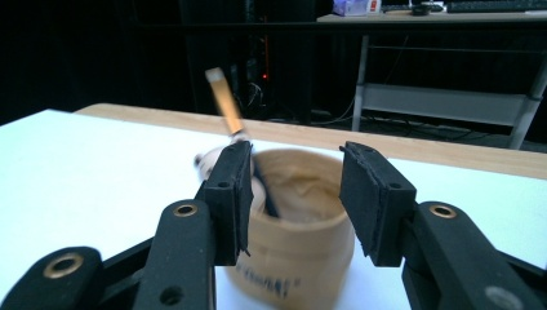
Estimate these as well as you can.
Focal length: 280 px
### Which is further off, the spot at (168, 92) or the spot at (324, 140)?
spot at (168, 92)

### What's the depth to the spot at (76, 204)? (Unit: meters)
0.28

### In terms of depth, which comes first from the camera: the spot at (499, 79) or the spot at (257, 69)?
spot at (499, 79)

### Of the spot at (456, 53) and the spot at (352, 84), which lies nearer to the camera?
spot at (456, 53)

